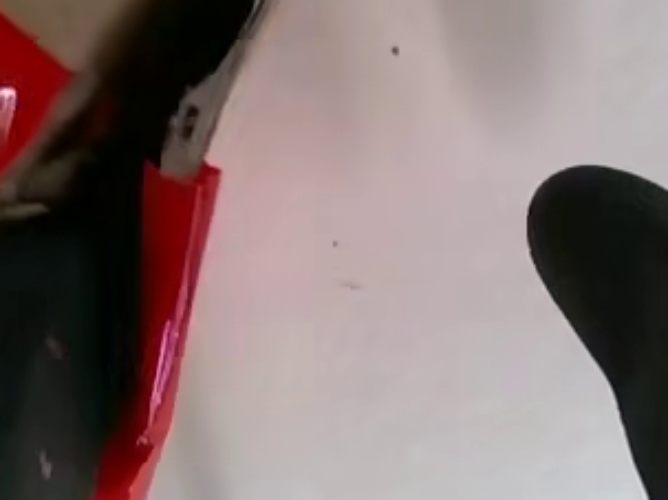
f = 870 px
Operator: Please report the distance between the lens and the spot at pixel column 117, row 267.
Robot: ~8.0 cm
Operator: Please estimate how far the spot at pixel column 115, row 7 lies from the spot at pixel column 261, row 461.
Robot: ~10.6 cm
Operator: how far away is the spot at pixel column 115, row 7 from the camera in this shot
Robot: ~7.9 cm
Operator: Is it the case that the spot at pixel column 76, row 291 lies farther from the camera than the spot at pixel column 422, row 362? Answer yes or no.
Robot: no
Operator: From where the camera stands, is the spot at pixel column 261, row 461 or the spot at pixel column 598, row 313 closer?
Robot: the spot at pixel column 598, row 313
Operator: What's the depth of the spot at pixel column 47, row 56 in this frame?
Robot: ~7.9 cm
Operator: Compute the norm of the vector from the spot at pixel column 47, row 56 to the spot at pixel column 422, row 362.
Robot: ~9.5 cm
